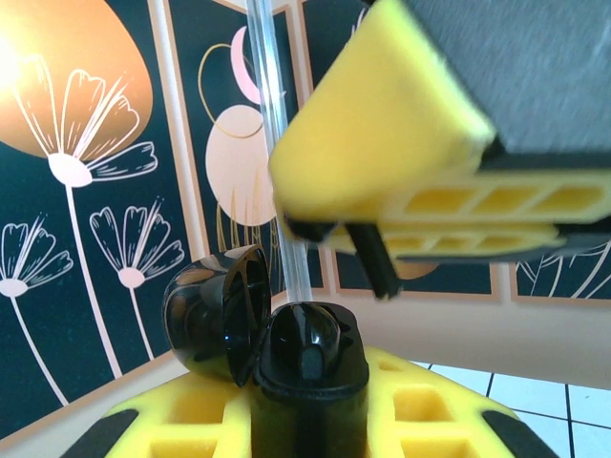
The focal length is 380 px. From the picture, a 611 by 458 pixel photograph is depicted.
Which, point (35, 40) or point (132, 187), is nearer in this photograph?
point (35, 40)

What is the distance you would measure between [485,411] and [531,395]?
0.600 metres

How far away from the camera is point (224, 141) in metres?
0.735

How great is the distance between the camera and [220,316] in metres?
0.074

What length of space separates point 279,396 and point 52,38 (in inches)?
23.47

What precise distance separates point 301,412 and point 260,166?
0.778 metres

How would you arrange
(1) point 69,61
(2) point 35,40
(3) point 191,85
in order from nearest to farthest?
(2) point 35,40 < (1) point 69,61 < (3) point 191,85

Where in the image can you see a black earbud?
(374, 264)

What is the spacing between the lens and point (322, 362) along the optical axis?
0.238 feet

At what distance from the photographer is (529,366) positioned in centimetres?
65.3

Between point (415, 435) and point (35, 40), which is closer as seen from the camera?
point (415, 435)

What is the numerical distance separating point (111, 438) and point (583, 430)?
1.956 ft

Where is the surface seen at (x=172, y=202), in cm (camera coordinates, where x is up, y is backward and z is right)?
(4.7, -62.9, -21.9)

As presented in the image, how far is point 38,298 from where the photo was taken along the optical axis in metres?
0.459

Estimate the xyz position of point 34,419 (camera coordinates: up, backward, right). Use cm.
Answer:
(-22.6, -44.9, -32.3)

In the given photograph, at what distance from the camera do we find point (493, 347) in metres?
0.681

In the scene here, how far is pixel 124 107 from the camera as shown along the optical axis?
22.24 inches

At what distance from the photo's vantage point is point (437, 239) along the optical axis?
0.089 meters
